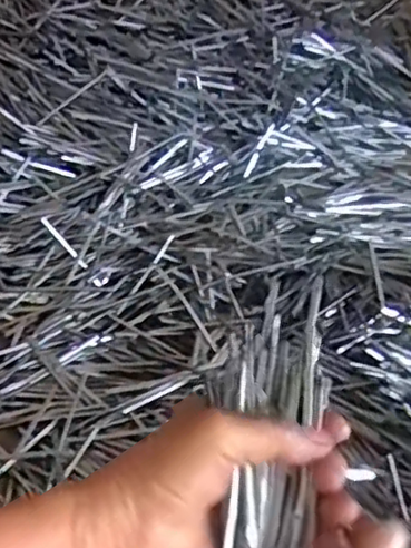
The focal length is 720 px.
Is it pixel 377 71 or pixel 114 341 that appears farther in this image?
pixel 377 71

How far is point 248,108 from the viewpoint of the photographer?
2.698 ft

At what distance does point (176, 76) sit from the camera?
2.626ft

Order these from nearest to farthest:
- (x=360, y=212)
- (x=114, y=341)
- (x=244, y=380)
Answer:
(x=244, y=380)
(x=114, y=341)
(x=360, y=212)

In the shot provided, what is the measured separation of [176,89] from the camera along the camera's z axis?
79.8cm

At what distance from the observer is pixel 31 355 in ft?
2.136

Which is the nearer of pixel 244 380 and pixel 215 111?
pixel 244 380

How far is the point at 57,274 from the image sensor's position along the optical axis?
710mm

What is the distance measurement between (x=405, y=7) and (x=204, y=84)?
513 millimetres

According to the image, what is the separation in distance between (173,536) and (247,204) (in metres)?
0.473

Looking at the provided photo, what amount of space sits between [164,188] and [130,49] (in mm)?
175

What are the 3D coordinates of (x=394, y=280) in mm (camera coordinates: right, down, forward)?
(180, 6, 701)

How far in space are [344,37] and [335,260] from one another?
385 millimetres

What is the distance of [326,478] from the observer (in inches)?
13.36

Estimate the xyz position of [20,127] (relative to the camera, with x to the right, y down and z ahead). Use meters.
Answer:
(-0.194, -0.153, 0.736)

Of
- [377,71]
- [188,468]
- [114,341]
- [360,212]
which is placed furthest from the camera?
[377,71]

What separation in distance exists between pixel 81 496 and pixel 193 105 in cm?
56.6

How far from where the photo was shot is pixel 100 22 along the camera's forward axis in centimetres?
80.6

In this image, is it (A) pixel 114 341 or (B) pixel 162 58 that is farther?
(B) pixel 162 58

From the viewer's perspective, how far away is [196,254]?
707mm

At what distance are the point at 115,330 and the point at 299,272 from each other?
0.610 feet

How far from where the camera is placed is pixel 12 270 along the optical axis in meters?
0.711

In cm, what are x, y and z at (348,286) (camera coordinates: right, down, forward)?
(13.5, 1.2, 69.4)
